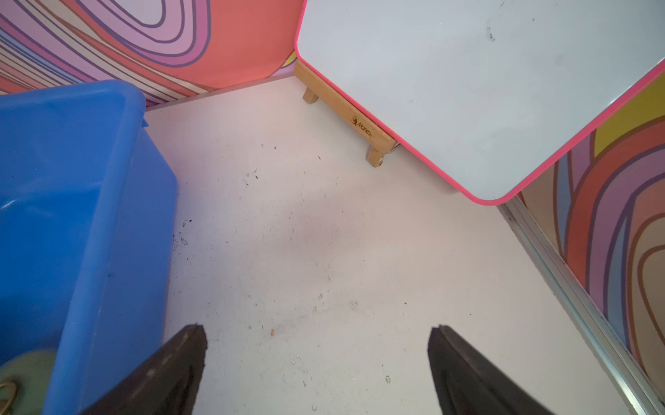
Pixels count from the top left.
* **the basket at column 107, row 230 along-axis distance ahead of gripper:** 87 mm.
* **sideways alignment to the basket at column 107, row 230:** 164 mm left.
